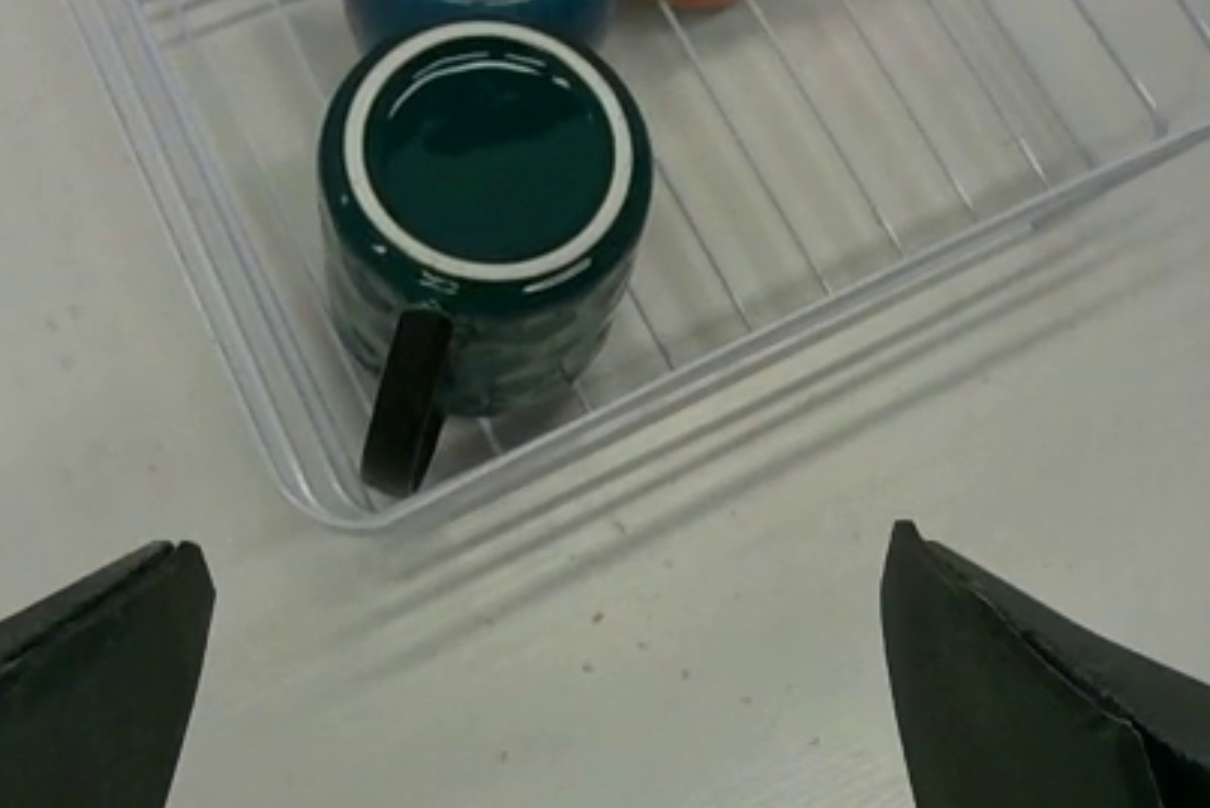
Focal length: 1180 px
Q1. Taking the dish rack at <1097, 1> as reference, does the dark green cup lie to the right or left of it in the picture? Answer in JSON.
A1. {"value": "left"}

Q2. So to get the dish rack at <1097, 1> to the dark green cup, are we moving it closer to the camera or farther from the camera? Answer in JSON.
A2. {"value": "closer"}

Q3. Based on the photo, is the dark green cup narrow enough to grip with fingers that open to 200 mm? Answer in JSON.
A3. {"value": true}

